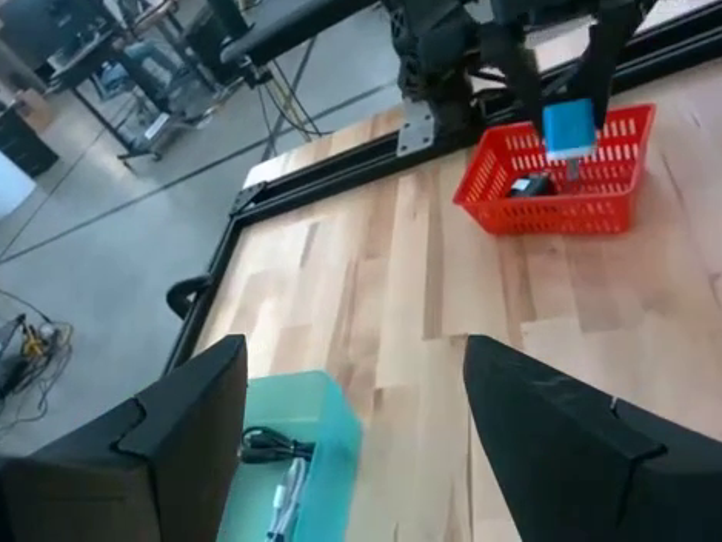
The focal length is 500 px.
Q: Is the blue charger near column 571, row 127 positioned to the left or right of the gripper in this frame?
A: Right.
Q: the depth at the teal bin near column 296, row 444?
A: 446 millimeters.
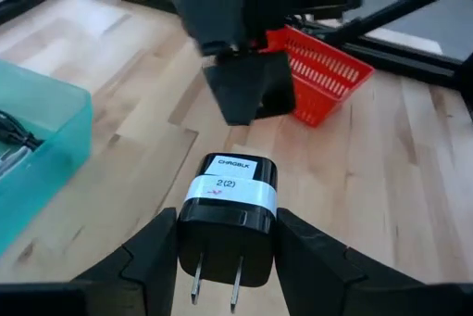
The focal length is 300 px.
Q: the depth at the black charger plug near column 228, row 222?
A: 90 millimeters.
